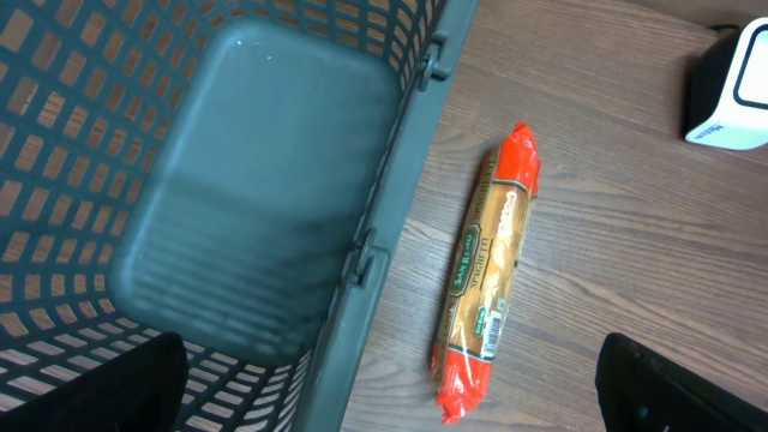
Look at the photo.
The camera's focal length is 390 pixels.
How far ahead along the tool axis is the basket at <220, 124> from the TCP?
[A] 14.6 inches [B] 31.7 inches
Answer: [A]
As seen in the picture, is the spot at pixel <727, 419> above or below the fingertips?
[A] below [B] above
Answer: [A]
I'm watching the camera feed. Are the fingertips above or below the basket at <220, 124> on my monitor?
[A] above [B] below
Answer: [B]
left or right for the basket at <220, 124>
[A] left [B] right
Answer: [A]
